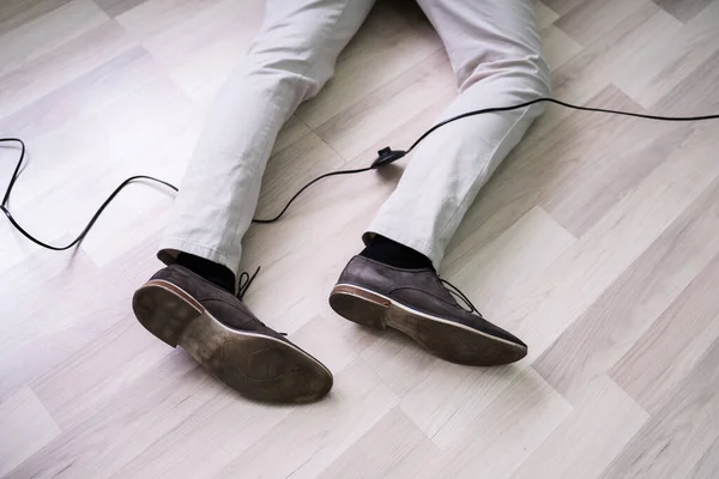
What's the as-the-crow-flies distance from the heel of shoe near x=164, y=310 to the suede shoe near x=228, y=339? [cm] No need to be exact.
9 centimeters

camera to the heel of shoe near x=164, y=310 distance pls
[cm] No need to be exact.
120 centimeters

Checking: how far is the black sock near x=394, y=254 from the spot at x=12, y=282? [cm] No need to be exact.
54 centimeters

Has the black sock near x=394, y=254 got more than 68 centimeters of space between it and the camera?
yes

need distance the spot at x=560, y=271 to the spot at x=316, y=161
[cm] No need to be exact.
40 centimeters

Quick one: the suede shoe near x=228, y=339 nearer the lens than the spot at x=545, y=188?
yes

